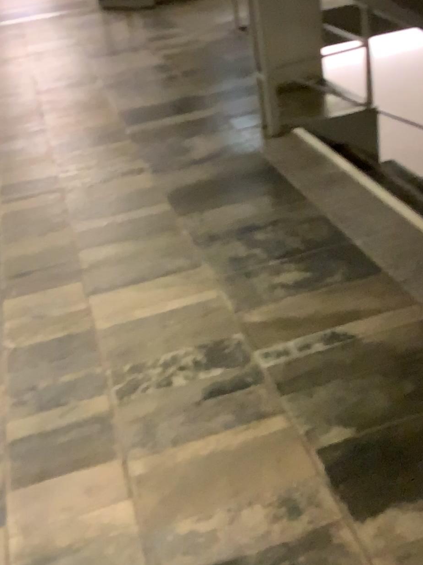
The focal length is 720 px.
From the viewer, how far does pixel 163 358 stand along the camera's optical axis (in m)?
2.31

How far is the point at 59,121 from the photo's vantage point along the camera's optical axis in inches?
185

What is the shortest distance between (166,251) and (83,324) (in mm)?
543

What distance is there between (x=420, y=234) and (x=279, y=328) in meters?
0.77

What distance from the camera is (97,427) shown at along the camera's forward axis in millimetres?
2062

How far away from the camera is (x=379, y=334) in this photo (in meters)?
2.25

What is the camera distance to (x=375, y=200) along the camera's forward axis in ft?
10.1

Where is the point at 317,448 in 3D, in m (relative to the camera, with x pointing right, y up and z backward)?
(0.28, -0.43, -1.87)

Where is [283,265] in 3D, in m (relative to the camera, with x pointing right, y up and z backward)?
(0.27, 0.06, -2.72)

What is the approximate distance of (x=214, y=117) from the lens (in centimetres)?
434

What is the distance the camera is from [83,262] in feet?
9.69

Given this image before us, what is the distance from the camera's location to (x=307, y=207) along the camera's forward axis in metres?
3.13

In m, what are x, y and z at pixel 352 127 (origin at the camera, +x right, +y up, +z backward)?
(0.82, 0.90, -4.12)

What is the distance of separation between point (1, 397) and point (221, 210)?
1.36 metres

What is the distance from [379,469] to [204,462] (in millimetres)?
448

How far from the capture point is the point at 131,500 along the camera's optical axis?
1.81 m
